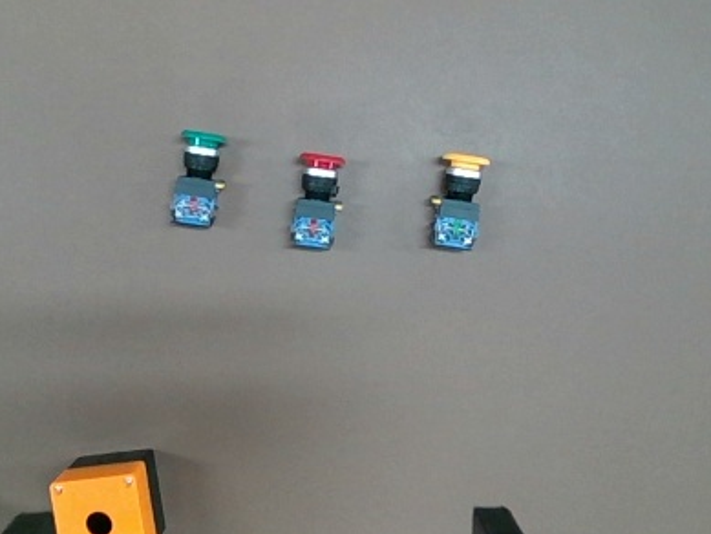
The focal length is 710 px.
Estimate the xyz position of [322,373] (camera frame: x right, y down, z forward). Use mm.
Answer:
(-30, 95, 627)

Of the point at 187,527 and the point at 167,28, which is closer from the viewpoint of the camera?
the point at 167,28

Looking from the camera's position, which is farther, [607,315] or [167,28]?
[607,315]

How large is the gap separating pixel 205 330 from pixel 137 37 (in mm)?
259

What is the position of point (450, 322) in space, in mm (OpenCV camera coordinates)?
(82, 49, 626)

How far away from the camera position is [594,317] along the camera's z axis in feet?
2.066

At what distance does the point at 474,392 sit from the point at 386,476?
10.9 cm

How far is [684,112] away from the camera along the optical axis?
61.4 cm

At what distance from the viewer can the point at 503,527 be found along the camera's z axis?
0.136 metres

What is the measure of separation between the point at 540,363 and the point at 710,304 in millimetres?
155

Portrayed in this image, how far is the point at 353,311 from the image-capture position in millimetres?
622

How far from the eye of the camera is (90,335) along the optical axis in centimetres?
61.5

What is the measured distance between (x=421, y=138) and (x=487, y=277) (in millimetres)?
133

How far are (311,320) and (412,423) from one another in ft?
0.420

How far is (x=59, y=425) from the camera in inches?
24.48

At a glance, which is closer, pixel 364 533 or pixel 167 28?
pixel 167 28

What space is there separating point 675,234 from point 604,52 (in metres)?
0.168

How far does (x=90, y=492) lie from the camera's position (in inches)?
22.34

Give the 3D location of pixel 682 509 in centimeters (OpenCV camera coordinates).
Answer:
(29.3, 21.7, 65.0)

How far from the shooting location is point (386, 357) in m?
0.627

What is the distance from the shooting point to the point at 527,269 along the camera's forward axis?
2.047 feet
